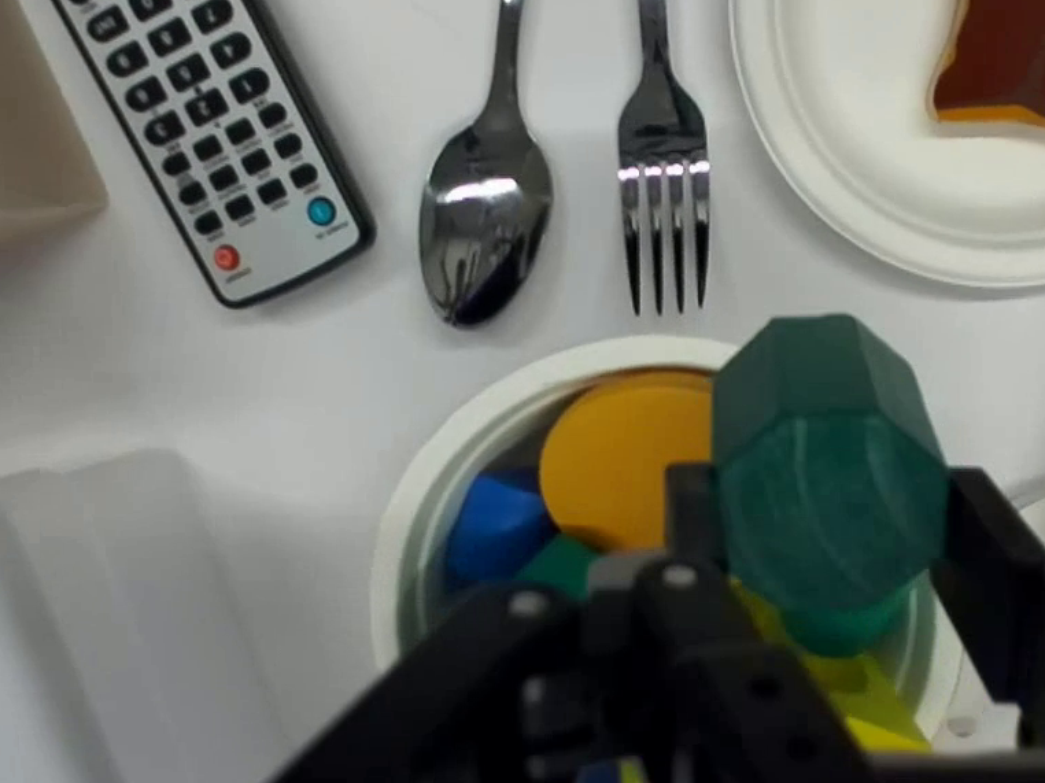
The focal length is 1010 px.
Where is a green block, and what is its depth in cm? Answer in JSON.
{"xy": [827, 471], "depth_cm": 15.4}
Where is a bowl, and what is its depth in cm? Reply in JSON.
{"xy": [397, 553], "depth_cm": 25.6}
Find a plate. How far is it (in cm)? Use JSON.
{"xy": [845, 73], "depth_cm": 27.5}
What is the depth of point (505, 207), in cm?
27.3
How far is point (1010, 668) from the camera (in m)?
0.136
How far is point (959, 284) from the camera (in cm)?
28.9
